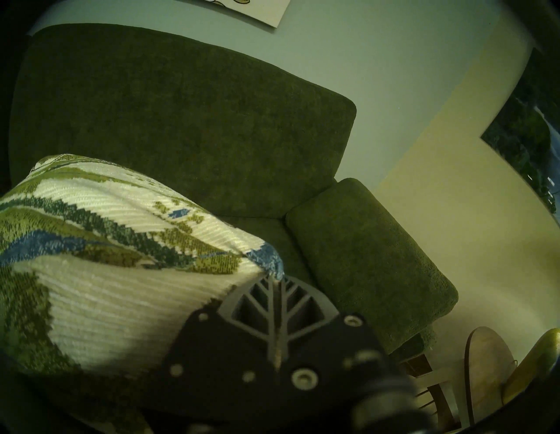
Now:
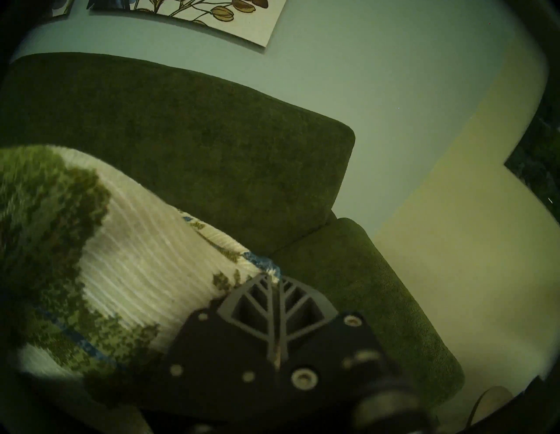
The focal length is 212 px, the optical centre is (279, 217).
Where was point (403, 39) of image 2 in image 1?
[395, 25]
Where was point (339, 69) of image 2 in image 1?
[339, 50]
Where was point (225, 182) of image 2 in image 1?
[256, 145]
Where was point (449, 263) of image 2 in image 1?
[431, 225]
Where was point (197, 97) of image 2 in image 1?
[233, 71]
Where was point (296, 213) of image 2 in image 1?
[310, 174]
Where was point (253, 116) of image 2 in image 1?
[278, 89]
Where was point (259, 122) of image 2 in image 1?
[283, 94]
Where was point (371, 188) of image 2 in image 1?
[362, 158]
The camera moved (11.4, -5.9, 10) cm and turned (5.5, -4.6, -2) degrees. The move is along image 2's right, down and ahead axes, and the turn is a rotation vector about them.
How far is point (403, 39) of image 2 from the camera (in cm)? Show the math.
Match in image 1: (395, 25)
Lens distortion: too large to triangulate
Depth by eye ≈ 68.6 cm
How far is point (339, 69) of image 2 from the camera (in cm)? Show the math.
Match in image 1: (339, 50)
Lens distortion: too large to triangulate
Depth by eye ≈ 74.6 cm
